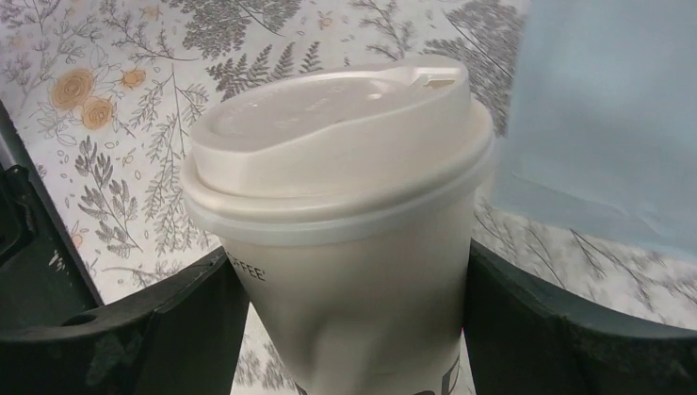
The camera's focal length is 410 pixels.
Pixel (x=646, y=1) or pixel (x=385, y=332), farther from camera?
Pixel (x=646, y=1).
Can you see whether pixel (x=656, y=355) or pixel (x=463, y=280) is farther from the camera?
Pixel (x=463, y=280).
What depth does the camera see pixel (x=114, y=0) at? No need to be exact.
37 cm.
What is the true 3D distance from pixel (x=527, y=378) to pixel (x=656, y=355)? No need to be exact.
4 cm.
